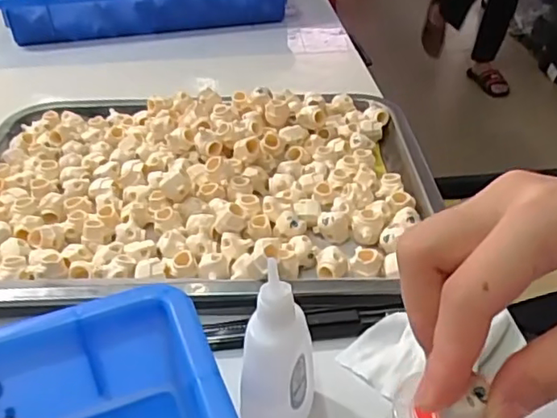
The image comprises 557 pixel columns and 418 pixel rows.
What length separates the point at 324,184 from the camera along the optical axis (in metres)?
0.418

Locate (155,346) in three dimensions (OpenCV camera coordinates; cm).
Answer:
(-6.0, 6.7, 29.0)

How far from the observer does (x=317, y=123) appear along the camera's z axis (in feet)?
1.589

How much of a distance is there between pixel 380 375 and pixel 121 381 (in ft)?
0.432

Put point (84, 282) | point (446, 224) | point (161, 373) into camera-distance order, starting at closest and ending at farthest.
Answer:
point (446, 224)
point (161, 373)
point (84, 282)

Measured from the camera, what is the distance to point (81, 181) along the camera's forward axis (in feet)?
1.423

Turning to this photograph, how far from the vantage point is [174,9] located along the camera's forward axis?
28.50 inches

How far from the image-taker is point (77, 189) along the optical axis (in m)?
0.427

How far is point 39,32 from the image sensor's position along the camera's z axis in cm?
70.7

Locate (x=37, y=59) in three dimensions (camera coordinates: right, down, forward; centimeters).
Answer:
(-27.8, -17.2, 67.0)

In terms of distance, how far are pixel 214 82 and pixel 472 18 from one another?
192.5 centimetres

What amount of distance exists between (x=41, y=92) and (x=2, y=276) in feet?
1.291

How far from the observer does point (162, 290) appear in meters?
0.274

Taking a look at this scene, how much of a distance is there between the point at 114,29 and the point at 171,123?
1.035ft

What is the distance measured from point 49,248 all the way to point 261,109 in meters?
0.206

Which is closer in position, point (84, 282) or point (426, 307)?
point (426, 307)

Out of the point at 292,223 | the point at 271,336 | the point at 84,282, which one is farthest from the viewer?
the point at 292,223

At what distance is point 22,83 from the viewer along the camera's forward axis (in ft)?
2.190

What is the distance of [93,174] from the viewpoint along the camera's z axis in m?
0.446

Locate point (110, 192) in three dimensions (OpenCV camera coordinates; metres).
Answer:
(-0.121, -0.012, 0.421)

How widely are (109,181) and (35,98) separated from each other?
1.072ft

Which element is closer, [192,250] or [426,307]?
[426,307]
